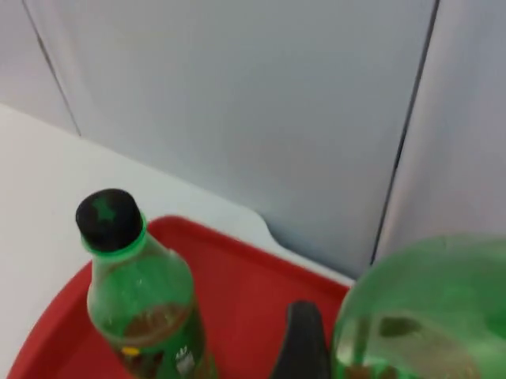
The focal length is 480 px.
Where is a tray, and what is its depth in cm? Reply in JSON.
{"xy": [247, 287], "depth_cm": 47.4}
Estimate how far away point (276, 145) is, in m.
0.424
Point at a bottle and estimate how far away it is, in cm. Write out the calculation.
Pixel: (143, 308)
Edges: (88, 302), (191, 276)
Size in pixels = √((191 − 88)² + (302 − 276)²) = 106 px
Real size ≈ 5.8 cm
Depth = focal length × real size ÷ size in pixels = 480 × 5.8 ÷ 106 = 26.3 cm
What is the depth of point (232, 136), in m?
0.449
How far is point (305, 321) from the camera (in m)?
0.099
